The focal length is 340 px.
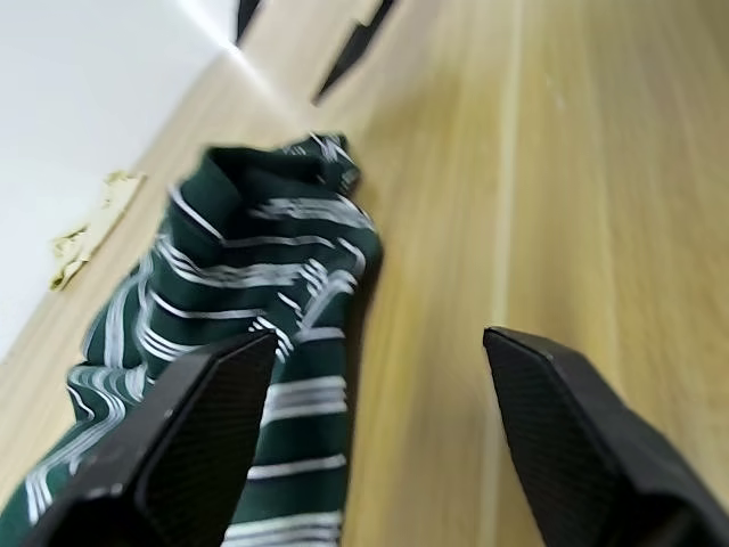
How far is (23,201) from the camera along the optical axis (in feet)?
1.797

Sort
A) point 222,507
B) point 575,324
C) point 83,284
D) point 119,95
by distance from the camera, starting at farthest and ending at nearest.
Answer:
point 119,95, point 83,284, point 575,324, point 222,507

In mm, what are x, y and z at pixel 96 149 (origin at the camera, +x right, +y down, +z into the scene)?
(-490, -261, 617)

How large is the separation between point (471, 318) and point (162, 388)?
0.352 feet

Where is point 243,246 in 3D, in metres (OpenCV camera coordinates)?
(-0.069, -0.026, 0.188)

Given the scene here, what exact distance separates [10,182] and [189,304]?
62.4 cm

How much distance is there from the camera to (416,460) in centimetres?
12.1

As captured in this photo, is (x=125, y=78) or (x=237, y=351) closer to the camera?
(x=237, y=351)

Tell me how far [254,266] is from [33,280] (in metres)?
0.597

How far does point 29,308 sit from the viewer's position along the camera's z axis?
545 mm

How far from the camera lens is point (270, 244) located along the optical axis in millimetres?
192

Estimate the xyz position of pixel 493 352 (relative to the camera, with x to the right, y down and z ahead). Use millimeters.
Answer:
(33, 15, 92)

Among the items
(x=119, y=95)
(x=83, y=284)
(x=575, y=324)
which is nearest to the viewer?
(x=575, y=324)

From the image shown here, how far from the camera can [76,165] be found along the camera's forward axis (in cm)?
59.7

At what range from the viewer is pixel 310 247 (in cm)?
19.0

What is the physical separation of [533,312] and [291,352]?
0.097 meters

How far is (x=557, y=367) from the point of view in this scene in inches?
2.58

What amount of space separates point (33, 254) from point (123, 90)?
0.346 meters

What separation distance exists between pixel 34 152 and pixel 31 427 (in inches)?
18.80

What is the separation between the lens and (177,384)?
6.4 centimetres

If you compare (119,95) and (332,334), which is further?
(119,95)

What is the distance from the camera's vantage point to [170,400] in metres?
0.060

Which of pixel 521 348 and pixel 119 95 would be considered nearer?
pixel 521 348
